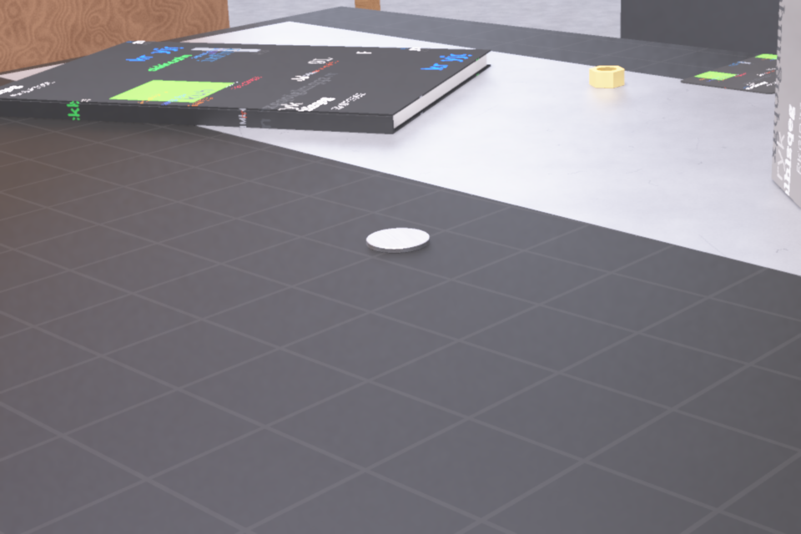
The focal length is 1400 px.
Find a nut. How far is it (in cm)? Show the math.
Location: (607, 77)
Endpoints: (589, 77), (624, 77)
Apparent span = 624 - 589 = 35 px
True span ≈ 1.8 cm
Distance = focal length × true span / apparent span = 1400 × 1.8 / 35 = 72.0 cm
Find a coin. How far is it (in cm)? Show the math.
Location: (398, 240)
Endpoints: (366, 240), (429, 240)
Apparent span = 429 - 366 = 63 px
True span ≈ 2.2 cm
Distance = focal length × true span / apparent span = 1400 × 2.2 / 63 = 48.9 cm
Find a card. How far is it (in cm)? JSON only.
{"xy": [742, 76], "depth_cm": 73.1}
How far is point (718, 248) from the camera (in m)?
0.48
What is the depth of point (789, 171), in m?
0.53
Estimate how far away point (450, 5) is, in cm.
505.3
